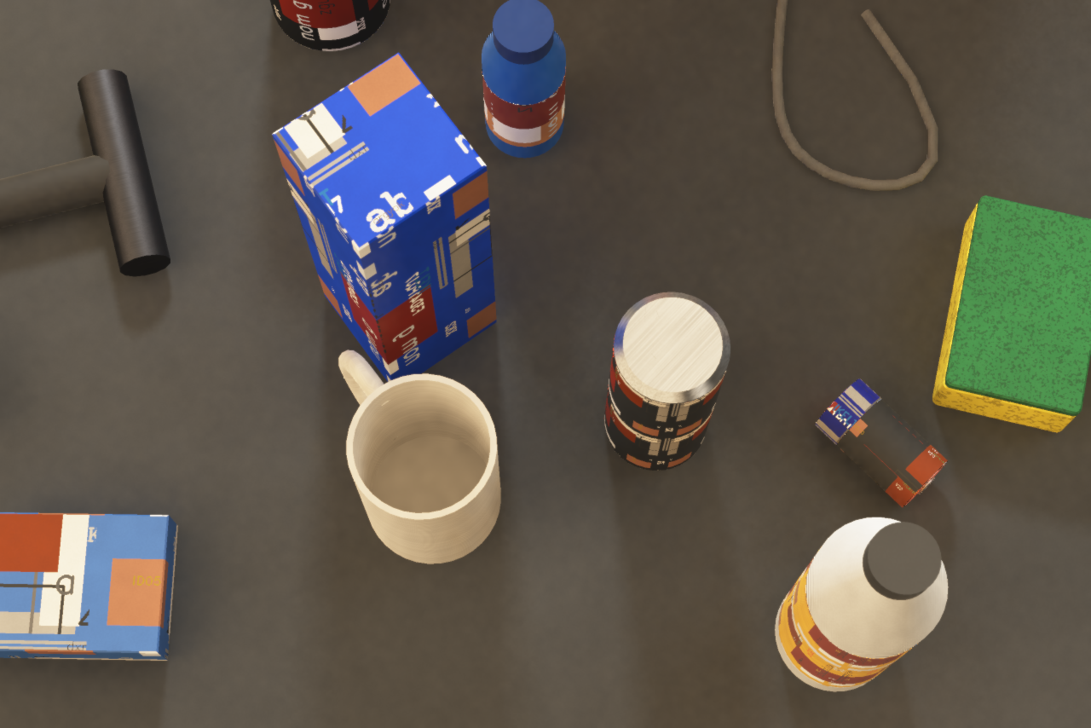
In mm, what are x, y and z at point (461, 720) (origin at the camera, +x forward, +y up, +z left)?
(930, -177, 42)

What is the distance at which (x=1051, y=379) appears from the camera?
0.944 m

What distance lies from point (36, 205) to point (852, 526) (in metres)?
0.462

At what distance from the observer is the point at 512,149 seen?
39.80 inches

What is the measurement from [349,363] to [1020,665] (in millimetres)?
366

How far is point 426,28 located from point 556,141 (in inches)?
3.92

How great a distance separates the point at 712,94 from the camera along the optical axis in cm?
103.1

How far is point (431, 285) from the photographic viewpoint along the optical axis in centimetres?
87.5

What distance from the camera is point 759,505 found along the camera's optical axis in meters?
0.963

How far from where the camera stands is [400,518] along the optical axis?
2.816ft

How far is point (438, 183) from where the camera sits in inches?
31.05

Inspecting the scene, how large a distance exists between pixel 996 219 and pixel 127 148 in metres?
0.456

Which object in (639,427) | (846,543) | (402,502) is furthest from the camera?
(402,502)

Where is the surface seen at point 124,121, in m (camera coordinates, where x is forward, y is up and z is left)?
(0.998, 0.129, 0.224)

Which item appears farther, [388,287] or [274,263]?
[274,263]

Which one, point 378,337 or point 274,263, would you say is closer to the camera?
point 378,337

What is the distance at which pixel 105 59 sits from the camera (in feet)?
3.398
